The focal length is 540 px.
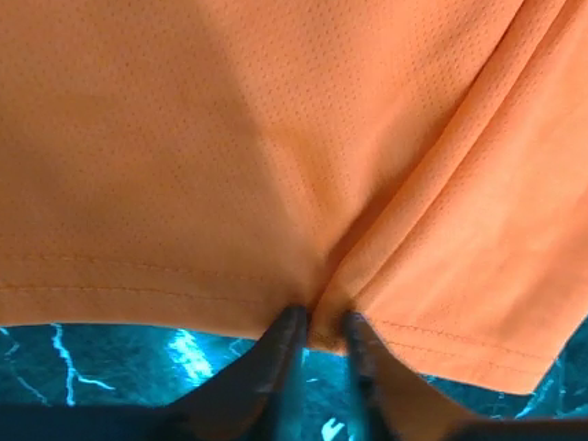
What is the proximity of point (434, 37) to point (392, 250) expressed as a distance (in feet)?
0.181

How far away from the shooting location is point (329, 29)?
0.379ft

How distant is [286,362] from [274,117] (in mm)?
54

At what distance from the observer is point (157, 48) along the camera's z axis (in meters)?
0.109

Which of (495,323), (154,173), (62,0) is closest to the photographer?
(62,0)

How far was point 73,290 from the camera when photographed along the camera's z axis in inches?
5.08

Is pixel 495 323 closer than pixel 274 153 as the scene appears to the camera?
No

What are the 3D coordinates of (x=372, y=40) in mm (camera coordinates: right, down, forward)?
(18, -40, 119)

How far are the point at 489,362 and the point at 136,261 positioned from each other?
0.402 feet

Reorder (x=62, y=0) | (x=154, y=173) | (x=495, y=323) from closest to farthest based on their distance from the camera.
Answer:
(x=62, y=0), (x=154, y=173), (x=495, y=323)

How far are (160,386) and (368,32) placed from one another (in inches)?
4.34

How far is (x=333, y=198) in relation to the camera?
13.8 centimetres

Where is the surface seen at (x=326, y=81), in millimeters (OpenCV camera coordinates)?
(7, -31, 121)

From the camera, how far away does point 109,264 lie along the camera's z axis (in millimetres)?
132

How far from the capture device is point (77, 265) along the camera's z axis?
0.129 m

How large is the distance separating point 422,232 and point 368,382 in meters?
0.064

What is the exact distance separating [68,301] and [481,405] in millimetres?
166

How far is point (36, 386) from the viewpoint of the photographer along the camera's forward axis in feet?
0.461

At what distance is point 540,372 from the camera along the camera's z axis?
0.187 metres

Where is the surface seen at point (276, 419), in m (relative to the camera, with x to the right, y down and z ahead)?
(-0.003, 0.035, 0.092)

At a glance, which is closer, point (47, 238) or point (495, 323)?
point (47, 238)

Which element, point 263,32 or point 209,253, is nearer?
point 263,32

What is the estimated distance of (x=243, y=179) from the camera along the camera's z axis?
128 mm
